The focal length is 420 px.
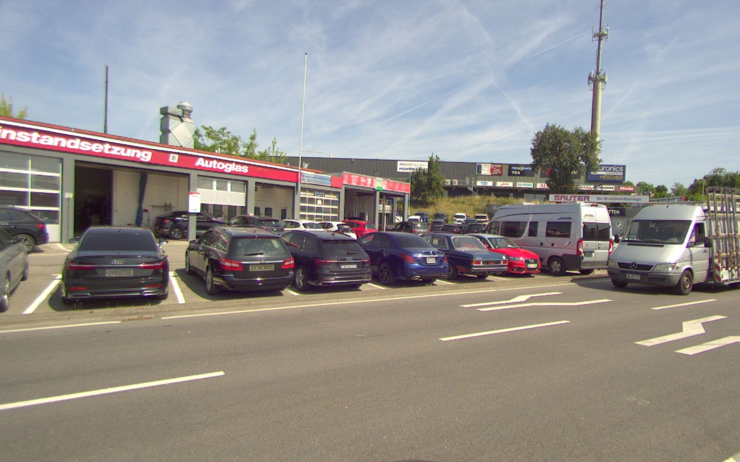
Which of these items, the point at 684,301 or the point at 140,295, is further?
the point at 684,301

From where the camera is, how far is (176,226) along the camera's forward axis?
23643mm

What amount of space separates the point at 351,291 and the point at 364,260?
1075 millimetres

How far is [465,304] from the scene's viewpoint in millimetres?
8795

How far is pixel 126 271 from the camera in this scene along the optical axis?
315 inches

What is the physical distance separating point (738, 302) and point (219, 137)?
45.7 m

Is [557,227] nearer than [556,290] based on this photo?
No

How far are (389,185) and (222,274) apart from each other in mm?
29141

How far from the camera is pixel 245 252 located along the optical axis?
921 cm

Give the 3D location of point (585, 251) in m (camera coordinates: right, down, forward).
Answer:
(7.90, 0.73, 15.49)

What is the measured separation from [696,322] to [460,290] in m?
4.86

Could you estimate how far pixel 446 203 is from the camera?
238ft

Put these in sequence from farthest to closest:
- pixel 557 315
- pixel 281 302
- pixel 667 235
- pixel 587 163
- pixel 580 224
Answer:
pixel 587 163, pixel 580 224, pixel 667 235, pixel 281 302, pixel 557 315

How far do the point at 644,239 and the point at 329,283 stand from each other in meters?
9.42

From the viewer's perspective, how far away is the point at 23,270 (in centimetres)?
1008

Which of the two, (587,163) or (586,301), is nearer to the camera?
(586,301)

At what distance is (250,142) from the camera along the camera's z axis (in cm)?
4887

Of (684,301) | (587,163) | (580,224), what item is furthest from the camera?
(587,163)

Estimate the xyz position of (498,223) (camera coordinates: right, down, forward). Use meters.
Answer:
(5.61, -0.31, 18.44)

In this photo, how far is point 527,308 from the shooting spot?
852 centimetres

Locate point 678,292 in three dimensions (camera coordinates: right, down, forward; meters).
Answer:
(8.25, 1.57, 11.28)

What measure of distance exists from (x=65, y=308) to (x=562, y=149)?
63410 mm

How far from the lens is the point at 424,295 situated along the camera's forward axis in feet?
32.7
